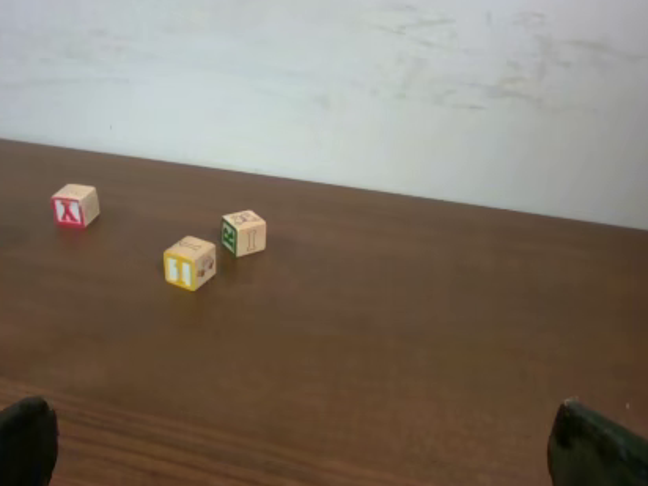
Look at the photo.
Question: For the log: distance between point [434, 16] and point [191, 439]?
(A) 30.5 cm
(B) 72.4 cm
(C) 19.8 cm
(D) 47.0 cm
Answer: D

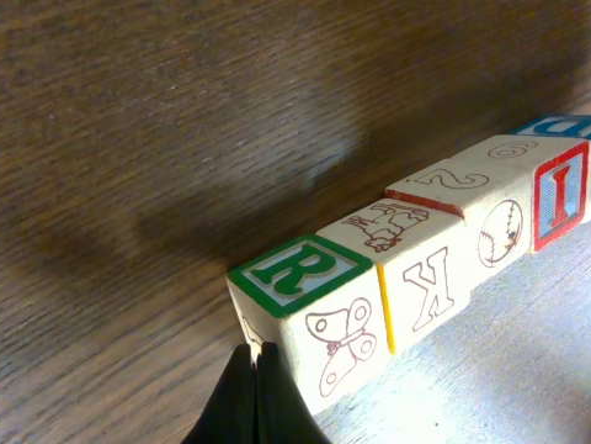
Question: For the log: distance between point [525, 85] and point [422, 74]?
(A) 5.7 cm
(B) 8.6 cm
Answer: A

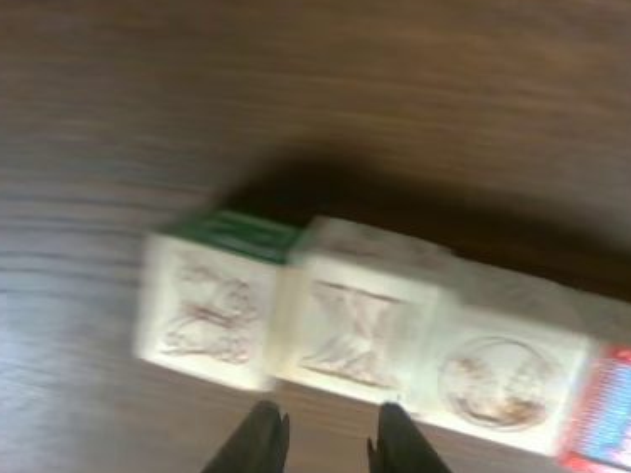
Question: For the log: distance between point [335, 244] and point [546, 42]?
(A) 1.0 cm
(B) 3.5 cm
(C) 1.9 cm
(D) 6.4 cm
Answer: D

